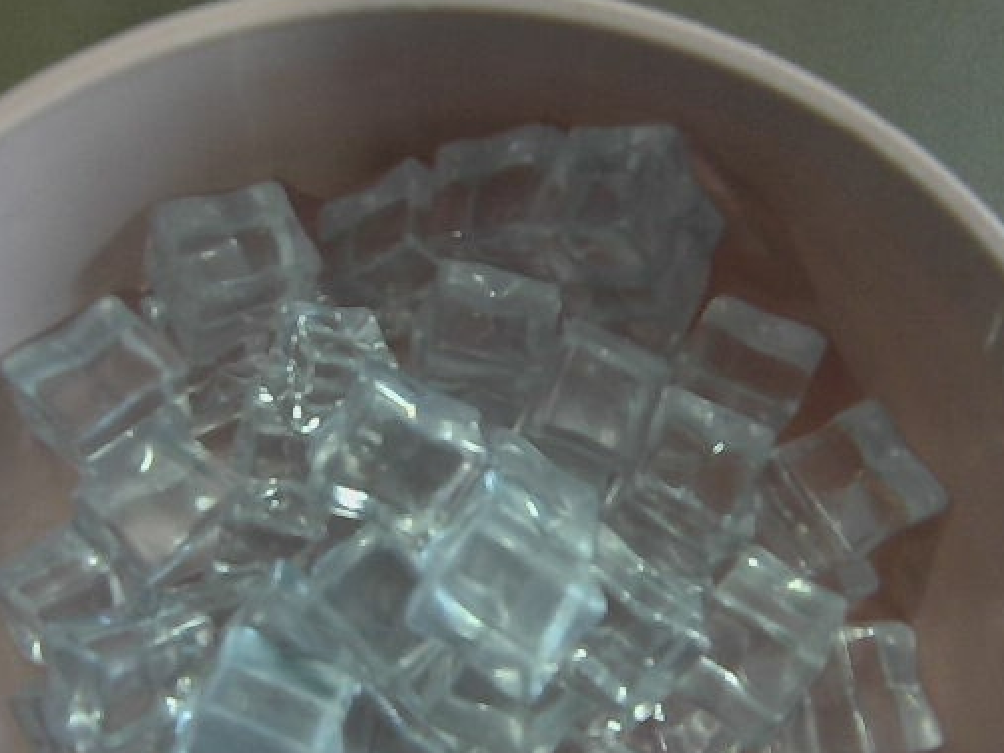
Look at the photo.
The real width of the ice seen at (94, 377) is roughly 3cm.
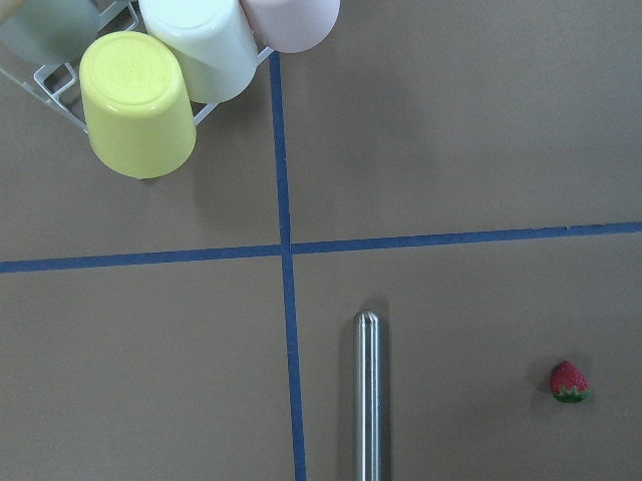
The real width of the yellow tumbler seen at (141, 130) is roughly 6cm.
